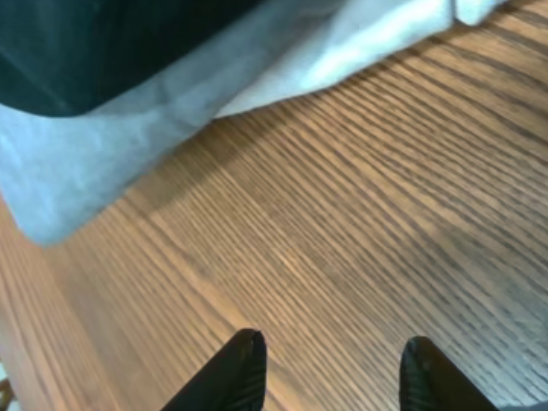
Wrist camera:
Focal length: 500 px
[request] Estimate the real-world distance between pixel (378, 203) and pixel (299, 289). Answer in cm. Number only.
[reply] 5.3
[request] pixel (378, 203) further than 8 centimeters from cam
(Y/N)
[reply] Y
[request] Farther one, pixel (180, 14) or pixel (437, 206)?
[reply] pixel (437, 206)
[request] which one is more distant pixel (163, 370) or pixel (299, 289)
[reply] pixel (163, 370)
